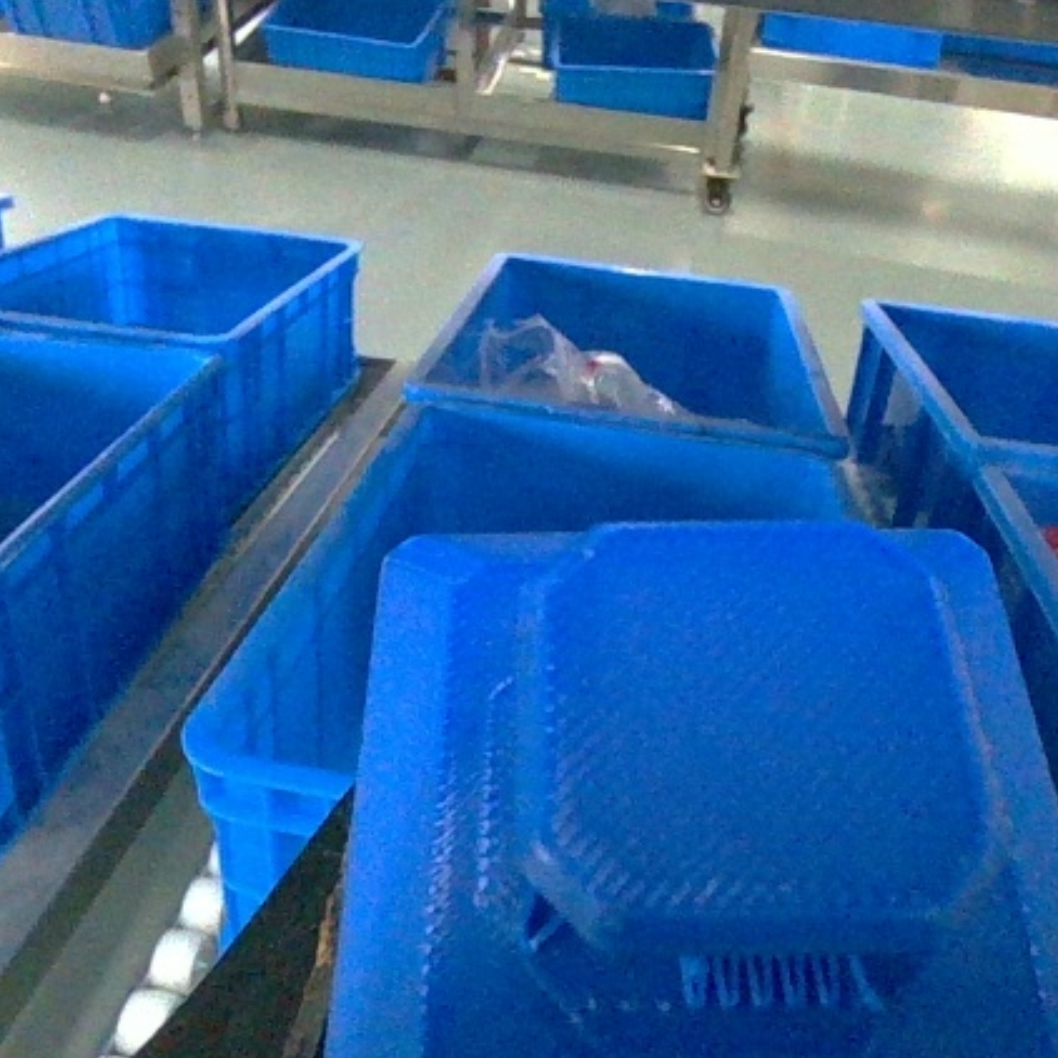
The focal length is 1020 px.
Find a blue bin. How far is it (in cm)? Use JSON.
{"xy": [740, 344], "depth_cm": 118.1}
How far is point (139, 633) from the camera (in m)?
0.685
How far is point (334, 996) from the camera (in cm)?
6.2
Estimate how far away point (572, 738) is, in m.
0.063
